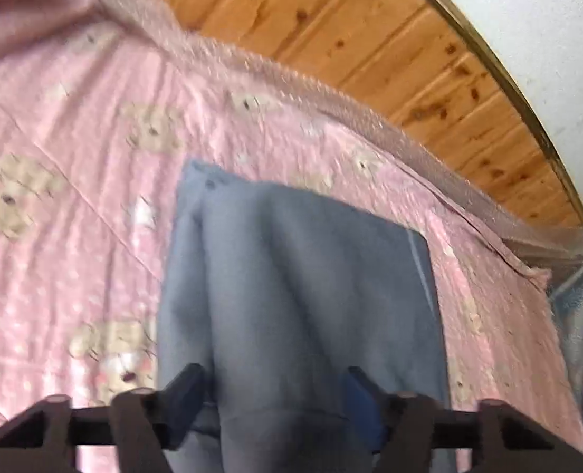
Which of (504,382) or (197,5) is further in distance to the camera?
(504,382)

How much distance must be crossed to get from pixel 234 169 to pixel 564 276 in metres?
1.024

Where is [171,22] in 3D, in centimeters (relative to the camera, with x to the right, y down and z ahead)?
(-10.2, -19.3, 30.1)

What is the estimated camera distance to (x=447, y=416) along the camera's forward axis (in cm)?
8.5

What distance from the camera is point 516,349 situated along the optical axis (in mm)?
519

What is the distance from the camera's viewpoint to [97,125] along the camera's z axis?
22.6cm

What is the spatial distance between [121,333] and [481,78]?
0.504 m

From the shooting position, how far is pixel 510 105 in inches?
19.33

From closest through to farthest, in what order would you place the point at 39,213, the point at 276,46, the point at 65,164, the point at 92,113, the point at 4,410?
the point at 4,410, the point at 39,213, the point at 65,164, the point at 92,113, the point at 276,46

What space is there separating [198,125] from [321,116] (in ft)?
0.612

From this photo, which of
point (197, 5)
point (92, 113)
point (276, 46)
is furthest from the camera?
point (276, 46)

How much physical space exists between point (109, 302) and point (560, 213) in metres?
0.893

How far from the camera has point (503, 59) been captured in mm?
427

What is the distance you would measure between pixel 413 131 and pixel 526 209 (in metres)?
0.377

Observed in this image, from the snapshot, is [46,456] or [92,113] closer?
[46,456]

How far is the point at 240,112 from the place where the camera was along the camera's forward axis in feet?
1.107

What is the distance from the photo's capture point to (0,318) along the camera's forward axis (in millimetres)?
134

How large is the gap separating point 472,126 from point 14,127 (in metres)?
0.550

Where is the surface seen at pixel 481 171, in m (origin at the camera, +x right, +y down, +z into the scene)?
(0.319, -0.117, 0.604)

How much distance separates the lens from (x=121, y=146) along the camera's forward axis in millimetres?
231

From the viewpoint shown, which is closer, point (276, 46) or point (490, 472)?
point (490, 472)

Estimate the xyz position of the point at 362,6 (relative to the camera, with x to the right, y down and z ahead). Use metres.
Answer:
(0.075, -0.242, 0.358)

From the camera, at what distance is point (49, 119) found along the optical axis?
20.4 centimetres
